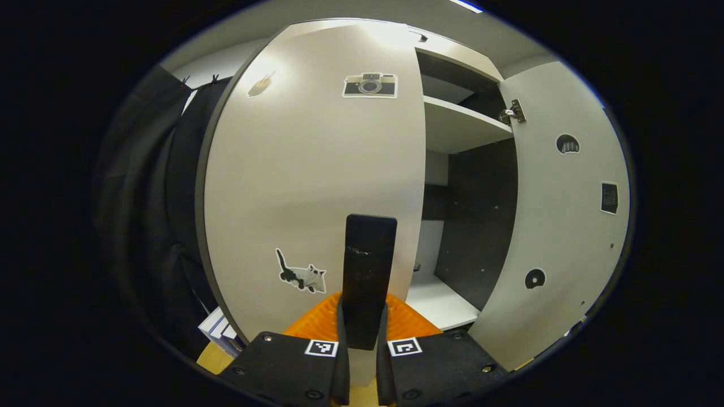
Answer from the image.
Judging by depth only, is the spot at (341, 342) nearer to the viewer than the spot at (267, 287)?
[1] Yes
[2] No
[1]
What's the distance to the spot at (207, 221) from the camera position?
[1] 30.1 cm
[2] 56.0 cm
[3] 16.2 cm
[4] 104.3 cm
[3]
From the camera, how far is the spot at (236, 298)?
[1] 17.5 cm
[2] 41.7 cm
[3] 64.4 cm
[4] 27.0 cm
[1]
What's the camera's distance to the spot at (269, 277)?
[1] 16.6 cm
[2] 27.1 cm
[1]
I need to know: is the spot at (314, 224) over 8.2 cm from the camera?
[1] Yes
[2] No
[1]
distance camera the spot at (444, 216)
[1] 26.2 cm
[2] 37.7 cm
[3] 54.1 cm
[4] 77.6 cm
[3]
